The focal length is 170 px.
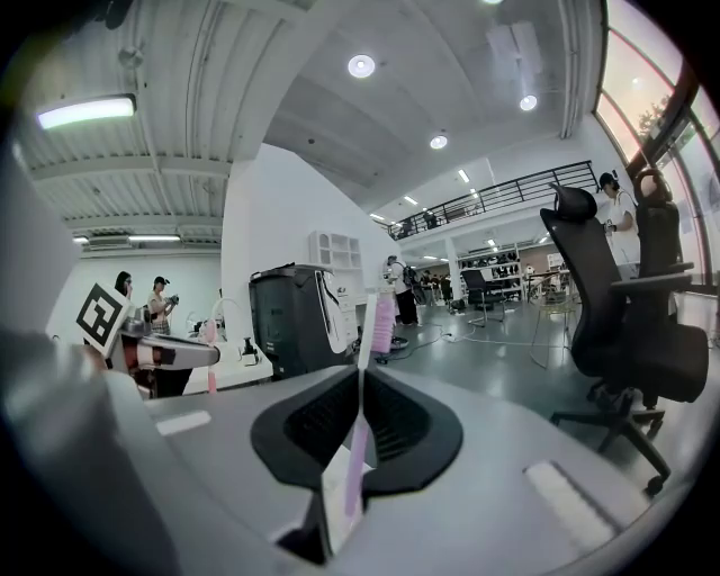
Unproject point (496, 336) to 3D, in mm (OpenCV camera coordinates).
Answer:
(1729, 688, 1827)

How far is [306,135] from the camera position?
405.3 centimetres

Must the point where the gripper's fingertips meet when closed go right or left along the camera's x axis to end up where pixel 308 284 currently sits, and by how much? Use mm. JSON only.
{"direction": "left", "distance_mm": 432}

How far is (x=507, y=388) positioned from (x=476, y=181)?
23.512 ft

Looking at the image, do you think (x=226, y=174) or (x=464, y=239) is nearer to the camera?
(x=226, y=174)

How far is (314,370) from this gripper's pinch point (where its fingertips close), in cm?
131.0

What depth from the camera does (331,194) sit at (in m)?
3.242

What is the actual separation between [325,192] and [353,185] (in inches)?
174.50

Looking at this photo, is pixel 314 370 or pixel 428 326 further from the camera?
pixel 428 326

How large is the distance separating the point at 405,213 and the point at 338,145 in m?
4.117

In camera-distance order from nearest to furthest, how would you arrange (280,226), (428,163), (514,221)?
(280,226) → (514,221) → (428,163)

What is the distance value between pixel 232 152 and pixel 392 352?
315.1 cm

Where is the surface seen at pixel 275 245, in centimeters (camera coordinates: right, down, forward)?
(-127.5, -55.2, 224.7)

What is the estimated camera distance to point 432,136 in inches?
172.10

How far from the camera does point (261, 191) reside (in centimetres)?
211.6

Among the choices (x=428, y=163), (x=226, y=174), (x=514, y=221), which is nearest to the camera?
(x=226, y=174)

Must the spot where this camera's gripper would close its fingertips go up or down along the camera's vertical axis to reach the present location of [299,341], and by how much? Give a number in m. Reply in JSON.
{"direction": "down", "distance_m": 0.367}

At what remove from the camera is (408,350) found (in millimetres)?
1978

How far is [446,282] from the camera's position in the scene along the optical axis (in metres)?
5.633

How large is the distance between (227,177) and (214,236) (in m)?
2.418

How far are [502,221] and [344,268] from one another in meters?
4.729

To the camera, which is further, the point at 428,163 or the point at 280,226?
the point at 428,163

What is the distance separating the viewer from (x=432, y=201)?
22.040ft

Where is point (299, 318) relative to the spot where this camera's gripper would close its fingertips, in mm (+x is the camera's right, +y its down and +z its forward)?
(-470, 207, 1101)

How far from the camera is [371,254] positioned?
383.3cm

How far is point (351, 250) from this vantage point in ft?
10.501

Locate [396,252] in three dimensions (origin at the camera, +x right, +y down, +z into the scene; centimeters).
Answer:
(93.4, -90.2, 473.3)
